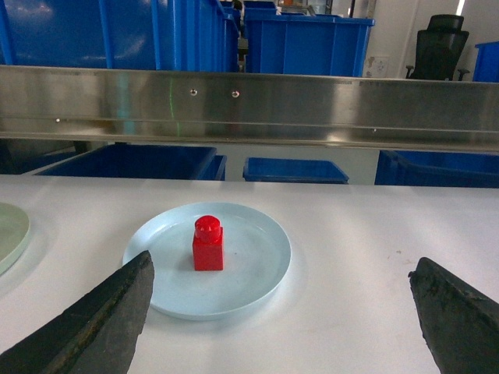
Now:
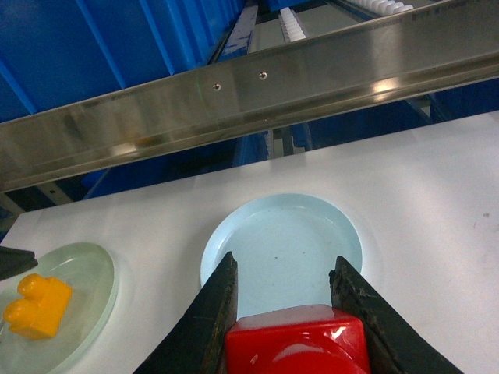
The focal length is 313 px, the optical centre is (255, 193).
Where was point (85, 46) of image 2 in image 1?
[88, 19]
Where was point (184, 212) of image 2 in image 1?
[125, 203]
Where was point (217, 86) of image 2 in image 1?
[194, 92]
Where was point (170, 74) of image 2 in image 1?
[156, 69]
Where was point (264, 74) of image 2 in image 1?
[237, 93]
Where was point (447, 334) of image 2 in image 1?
[353, 335]
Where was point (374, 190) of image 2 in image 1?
[309, 218]
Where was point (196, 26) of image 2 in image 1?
[190, 43]
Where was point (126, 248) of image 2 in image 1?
[50, 222]
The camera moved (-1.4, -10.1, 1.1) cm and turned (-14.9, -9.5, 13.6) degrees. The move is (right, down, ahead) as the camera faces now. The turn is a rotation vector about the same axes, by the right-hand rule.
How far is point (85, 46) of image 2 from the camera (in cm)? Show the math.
Same point in image 1: (88, 19)
Lens distortion: small
Without the rotation = (88, 19) rotated by (14.9, 9.5, -13.6) degrees = (79, -38)
Parallax in y = -38 − 46 = -84 px
Pixels from centre = -38 − 193 = -231 px
Depth = (focal length × move down − pixels from centre × move ahead) / parallax = (313 × (-10.1) − (-231) × 1.1) / (-84) = (-3161.3 − (-254.1)) / (-84) = -2907.2 / (-84) = 34.6 cm
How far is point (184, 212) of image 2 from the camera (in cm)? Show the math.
Same point in image 1: (125, 203)
Lens distortion: small
Without the rotation = (125, 203) rotated by (14.9, 9.5, -13.6) degrees = (177, 146)
Parallax in y = 146 − 212 = -66 px
Pixels from centre = 146 − 193 = -47 px
Depth = (focal length × move down − pixels from centre × move ahead) / parallax = (313 × (-10.1) − (-47) × 1.1) / (-66) = (-3161.3 − (-51.7)) / (-66) = -3109.6 / (-66) = 47.1 cm
